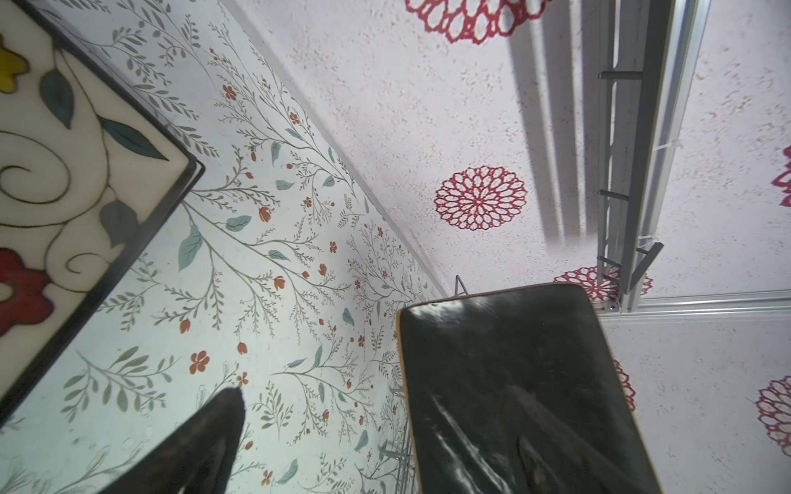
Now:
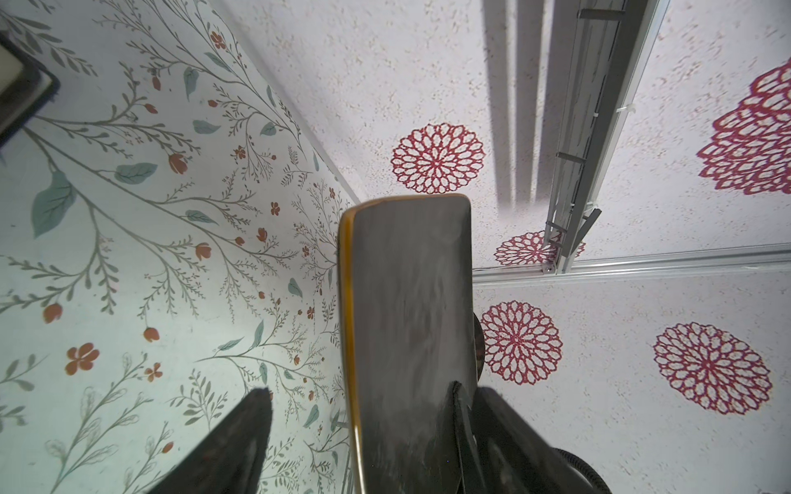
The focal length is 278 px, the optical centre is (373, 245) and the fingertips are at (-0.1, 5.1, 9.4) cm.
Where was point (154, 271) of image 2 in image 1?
[246, 298]
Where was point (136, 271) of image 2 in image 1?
[235, 297]
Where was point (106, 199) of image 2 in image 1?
[219, 243]
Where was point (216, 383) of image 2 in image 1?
[284, 395]
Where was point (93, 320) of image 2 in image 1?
[207, 333]
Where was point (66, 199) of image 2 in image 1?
[197, 244]
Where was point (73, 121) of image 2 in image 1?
[204, 189]
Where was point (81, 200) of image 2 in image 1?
[205, 244]
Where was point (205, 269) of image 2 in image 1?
[280, 298]
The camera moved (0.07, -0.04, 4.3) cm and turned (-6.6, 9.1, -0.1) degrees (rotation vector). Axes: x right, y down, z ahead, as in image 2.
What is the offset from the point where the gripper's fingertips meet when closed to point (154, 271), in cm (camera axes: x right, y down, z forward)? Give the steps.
Same point in image 1: (246, 298)
Lens distortion: small
With the camera's turn undone = (246, 298) rotated by (6.6, -9.1, 0.1) degrees = (190, 268)
Shift in x = 190 − 154 = 36 px
Pixels from centre = 190 − 373 = -183 px
Depth = (focal length × move right − pixels from centre × move ahead) / shift = (278 × 0.07 − (-183) × 4.3) / 36 = (19.46 − (-786.9)) / 36 = 806.36 / 36 = 22.4 cm
Right of the camera = (x − centre x) × depth / focal length = (154 − 373) × 22.4 / 278 = -17.6 cm
Down from the camera = (y − centre y) × depth / focal length = (271 − 245) × 22.4 / 278 = 2.1 cm
Offset = (right, down, depth) − fingertips = (-17.6, 2.1, 22.4) − (-0.1, 5.1, 9.4) = (-17.5, -3.0, 13.0) cm
Between the fingers? no
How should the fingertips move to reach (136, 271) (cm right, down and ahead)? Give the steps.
Same point in image 1: (235, 297)
Lens distortion: small
With the camera's turn undone = (235, 297) rotated by (6.6, -9.1, 0.1) degrees = (177, 268)
Shift in x = 177 − 136 = 41 px
Pixels from centre = 177 − 373 = -196 px
Depth = (focal length × move right − pixels from centre × move ahead) / shift = (278 × 0.07 − (-196) × 4.3) / 41 = (19.46 − (-842.8)) / 41 = 862.26 / 41 = 21.0 cm
Right of the camera ≈ -17.8 cm
Down from the camera ≈ 1.8 cm
Offset = (right, down, depth) − fingertips = (-17.8, 1.8, 21.0) − (-0.1, 5.1, 9.4) = (-17.7, -3.3, 11.6) cm
Between the fingers? no
